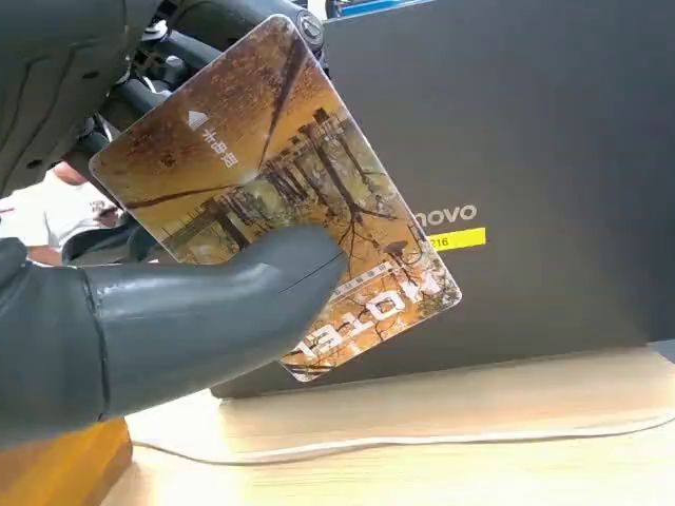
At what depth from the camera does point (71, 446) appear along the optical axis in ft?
0.987

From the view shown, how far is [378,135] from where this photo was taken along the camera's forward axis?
0.987 feet

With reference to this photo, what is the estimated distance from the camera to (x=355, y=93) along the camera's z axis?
0.949ft

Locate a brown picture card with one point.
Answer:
(277,190)

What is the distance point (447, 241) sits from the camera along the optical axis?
1.101 feet

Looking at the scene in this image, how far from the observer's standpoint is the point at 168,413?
415mm

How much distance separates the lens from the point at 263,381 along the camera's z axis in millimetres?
409

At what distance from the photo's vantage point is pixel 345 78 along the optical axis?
28.5 centimetres
